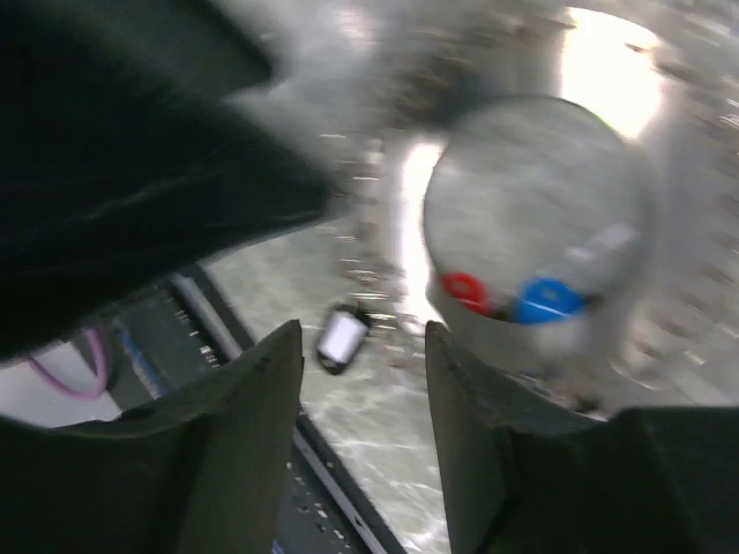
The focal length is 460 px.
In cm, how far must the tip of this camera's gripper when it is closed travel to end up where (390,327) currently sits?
7.0

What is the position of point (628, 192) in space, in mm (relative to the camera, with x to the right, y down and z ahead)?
(88, -29, 158)

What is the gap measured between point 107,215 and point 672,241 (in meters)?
0.169

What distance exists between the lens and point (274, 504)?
10.9cm

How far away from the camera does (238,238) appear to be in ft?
0.322

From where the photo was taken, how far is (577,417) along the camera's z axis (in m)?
0.072

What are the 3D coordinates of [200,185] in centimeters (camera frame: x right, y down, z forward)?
(-3.4, -1.7, 8.6)

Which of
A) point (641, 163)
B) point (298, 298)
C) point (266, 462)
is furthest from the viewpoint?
point (298, 298)

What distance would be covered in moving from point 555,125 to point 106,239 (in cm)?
14.6

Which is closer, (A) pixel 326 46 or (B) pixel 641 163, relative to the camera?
(B) pixel 641 163

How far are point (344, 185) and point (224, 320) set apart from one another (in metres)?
0.123

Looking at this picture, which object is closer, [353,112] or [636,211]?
[636,211]

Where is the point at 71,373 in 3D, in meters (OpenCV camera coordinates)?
(-0.241, 0.078, 0.353)

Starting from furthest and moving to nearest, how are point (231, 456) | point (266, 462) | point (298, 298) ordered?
point (298, 298) → point (266, 462) → point (231, 456)

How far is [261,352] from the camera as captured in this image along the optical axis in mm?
112

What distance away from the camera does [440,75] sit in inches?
6.80

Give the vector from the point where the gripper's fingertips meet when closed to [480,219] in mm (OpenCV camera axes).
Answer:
(47, -41, 34)

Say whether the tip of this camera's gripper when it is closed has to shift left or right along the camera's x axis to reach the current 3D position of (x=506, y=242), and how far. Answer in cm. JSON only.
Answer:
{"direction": "right", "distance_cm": 5.7}

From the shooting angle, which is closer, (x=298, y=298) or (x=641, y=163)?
(x=641, y=163)

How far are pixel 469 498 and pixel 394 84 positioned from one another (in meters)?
0.155

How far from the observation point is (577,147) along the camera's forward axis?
0.527 ft

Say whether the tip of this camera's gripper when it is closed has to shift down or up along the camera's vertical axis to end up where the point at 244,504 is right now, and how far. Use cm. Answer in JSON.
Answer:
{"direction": "down", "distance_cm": 2.6}

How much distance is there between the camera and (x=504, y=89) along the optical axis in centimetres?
16.5

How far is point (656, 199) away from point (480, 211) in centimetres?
6.1

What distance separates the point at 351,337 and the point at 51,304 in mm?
160

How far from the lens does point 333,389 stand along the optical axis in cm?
24.6

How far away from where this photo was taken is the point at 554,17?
0.151 m
